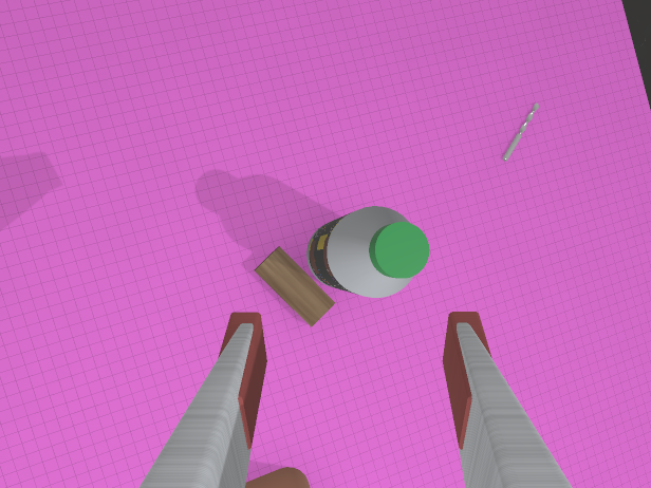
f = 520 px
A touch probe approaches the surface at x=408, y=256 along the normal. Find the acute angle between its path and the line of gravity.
~0°
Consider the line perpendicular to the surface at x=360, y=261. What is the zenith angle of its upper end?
~65°
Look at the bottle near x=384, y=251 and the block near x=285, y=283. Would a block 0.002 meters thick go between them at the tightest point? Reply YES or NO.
YES
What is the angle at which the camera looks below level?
~81°
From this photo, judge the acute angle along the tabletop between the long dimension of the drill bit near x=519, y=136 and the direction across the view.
~58°
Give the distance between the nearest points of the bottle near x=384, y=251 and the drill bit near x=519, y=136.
~0.145 meters
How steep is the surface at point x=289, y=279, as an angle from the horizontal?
~0°
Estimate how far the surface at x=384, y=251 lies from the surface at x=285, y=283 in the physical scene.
~0.161 meters
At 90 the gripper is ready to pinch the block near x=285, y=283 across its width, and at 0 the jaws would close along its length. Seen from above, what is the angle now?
~46°
